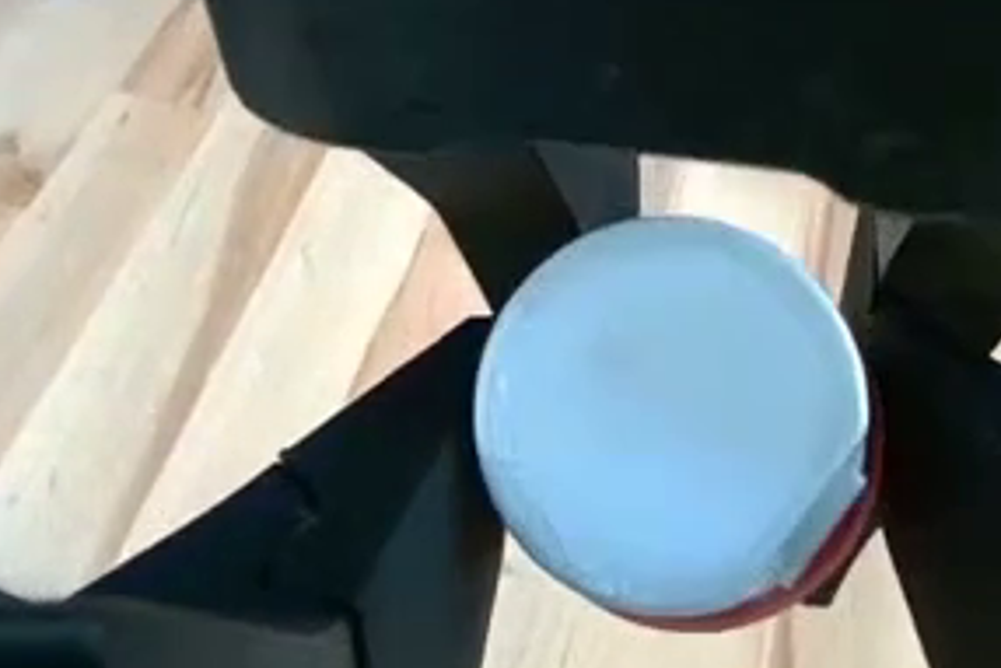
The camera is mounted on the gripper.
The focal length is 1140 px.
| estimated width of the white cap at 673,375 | 2.8 centimetres |
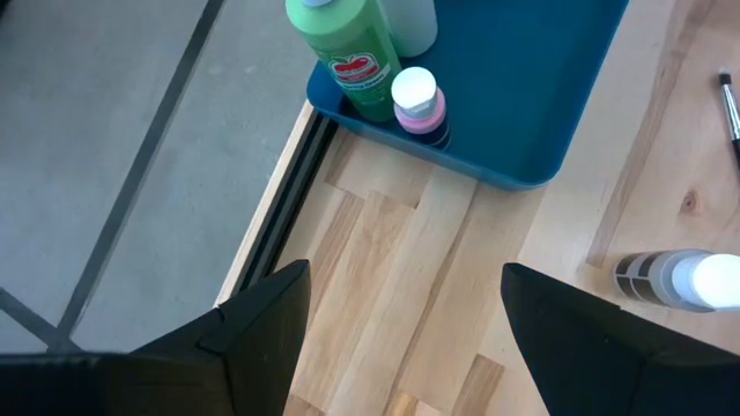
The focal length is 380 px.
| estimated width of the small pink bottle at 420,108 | 3.2 centimetres |
